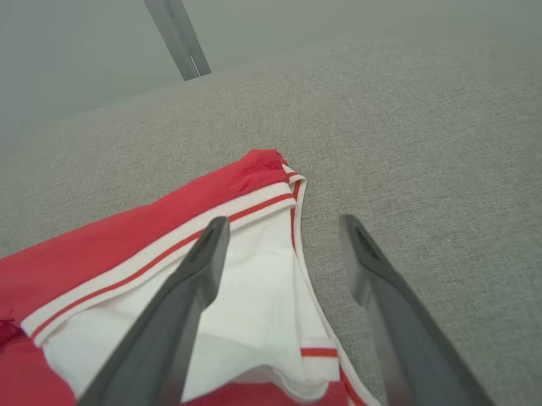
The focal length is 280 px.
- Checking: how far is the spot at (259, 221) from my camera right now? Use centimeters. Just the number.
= 17.9
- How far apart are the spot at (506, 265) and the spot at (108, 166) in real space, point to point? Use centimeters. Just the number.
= 30.8
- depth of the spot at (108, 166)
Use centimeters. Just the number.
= 26.4
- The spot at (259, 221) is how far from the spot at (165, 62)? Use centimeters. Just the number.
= 57.9
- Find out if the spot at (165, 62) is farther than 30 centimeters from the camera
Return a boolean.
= true
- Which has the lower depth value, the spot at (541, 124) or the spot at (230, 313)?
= spot at (230, 313)
